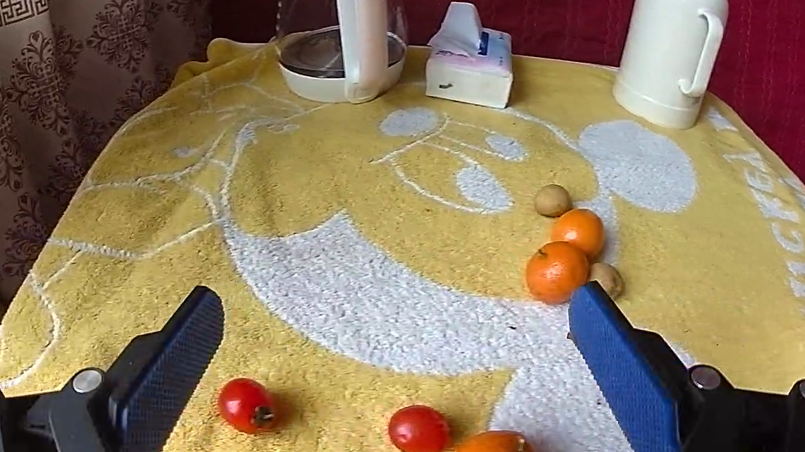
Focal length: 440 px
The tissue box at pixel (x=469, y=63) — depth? 17.8 inches
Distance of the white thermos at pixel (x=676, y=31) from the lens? 15.8 inches
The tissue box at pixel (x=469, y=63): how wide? 3.7 inches
